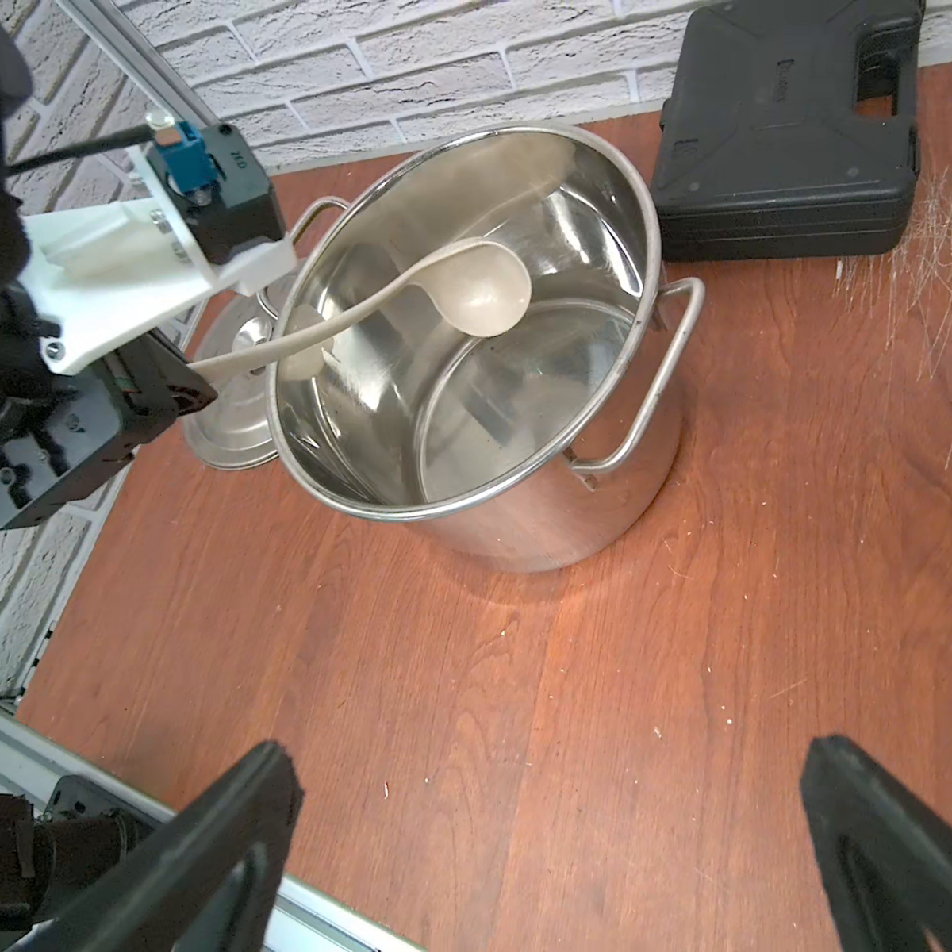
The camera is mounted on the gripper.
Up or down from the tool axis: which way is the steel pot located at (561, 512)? Down
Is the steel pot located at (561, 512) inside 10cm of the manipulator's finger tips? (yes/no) No
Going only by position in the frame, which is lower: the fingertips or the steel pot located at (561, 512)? The fingertips
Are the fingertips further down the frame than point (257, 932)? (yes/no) No
